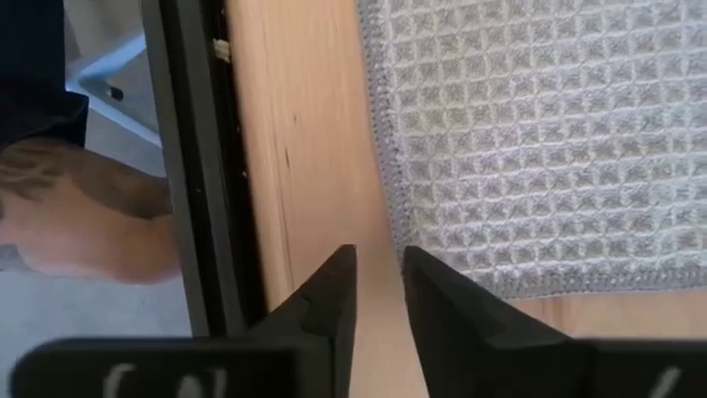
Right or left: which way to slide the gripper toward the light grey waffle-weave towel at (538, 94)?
right

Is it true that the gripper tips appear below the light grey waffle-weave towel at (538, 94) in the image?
yes

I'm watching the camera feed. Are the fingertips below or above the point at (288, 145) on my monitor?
below

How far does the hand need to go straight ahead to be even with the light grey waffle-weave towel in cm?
roughly 1.9 centimeters

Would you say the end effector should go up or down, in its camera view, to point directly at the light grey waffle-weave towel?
up

